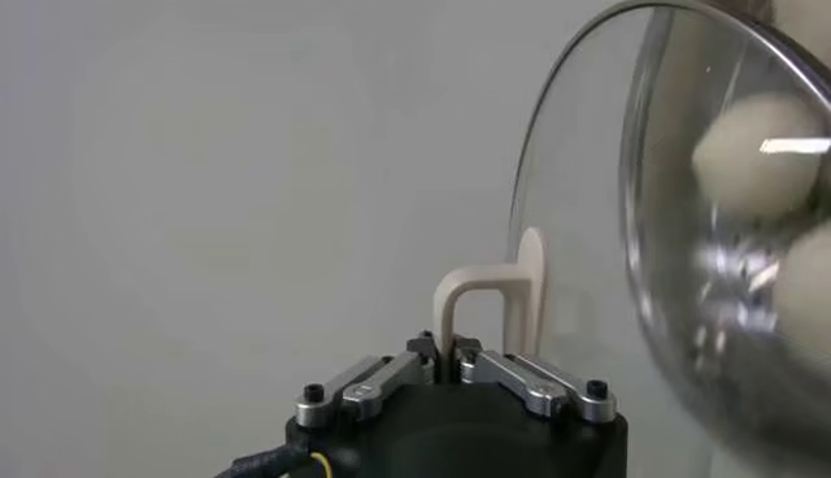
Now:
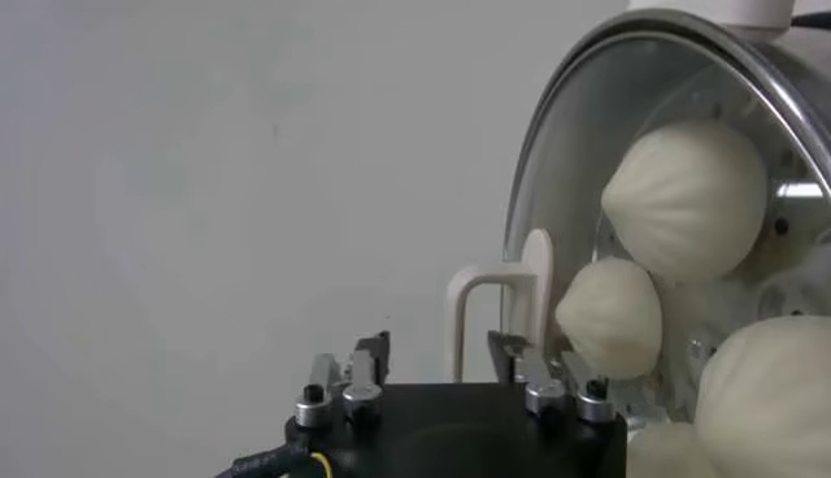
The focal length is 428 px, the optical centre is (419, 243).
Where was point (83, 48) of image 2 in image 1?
out of view
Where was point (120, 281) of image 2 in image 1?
[238, 180]
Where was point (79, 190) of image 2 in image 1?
[204, 95]
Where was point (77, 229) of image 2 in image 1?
[201, 131]
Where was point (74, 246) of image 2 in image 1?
[199, 147]
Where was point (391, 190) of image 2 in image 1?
[492, 87]
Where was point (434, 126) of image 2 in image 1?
[537, 20]
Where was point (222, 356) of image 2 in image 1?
[328, 253]
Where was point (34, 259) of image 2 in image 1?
[166, 160]
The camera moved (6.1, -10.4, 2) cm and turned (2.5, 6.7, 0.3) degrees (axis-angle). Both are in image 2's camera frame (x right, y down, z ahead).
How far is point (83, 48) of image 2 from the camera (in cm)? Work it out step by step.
In image 1: out of view, so can't triangulate
Depth by eye: about 48.0 cm
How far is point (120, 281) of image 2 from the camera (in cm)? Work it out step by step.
In image 1: (238, 180)
Lens distortion: small
Corrected for the turn = (238, 180) rotated by (-2.5, -6.7, -0.3) degrees = (177, 197)
Disparity in y = 197 - 281 = -84 px
Pixels from centre = 197 - 243 = -46 px
Depth = (focal length * move down - pixels from centre * move ahead) / disparity = (428 * (-10.4) - (-46) * 2) / (-84) = (-4451.2 - (-92)) / (-84) = -4359.2 / (-84) = 51.9 cm
